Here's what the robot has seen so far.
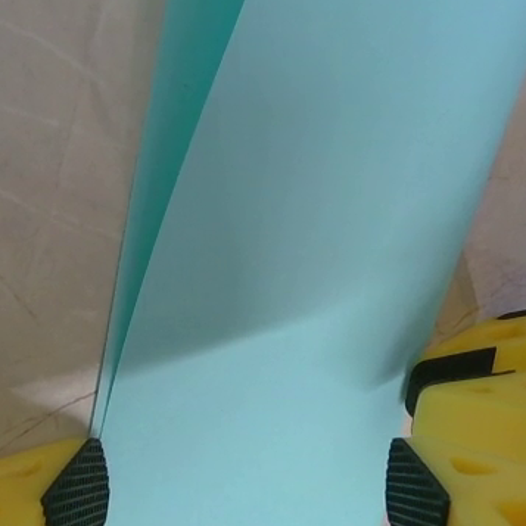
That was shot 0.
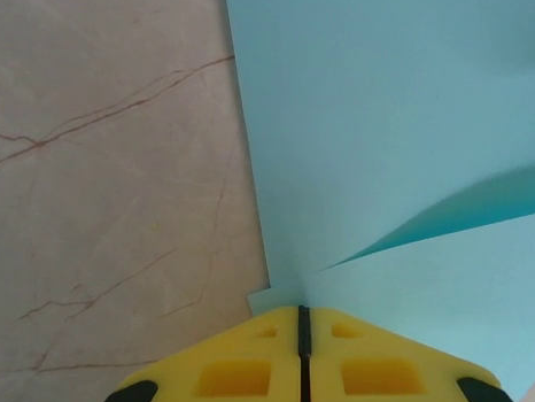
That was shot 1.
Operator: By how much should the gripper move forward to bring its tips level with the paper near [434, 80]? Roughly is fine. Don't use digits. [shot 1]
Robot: One inch
